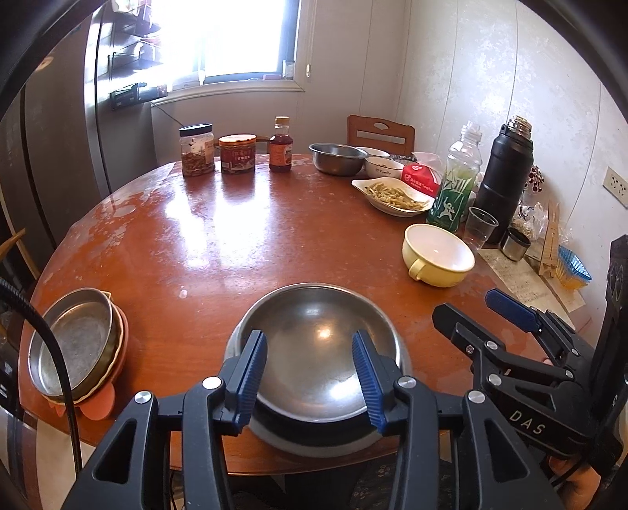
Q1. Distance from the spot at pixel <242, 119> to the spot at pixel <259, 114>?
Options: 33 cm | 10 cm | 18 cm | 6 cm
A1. 10 cm

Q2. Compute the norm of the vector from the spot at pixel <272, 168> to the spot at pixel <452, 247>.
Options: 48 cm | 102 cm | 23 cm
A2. 48 cm

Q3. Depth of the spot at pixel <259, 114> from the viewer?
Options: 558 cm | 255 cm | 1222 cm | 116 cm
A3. 116 cm

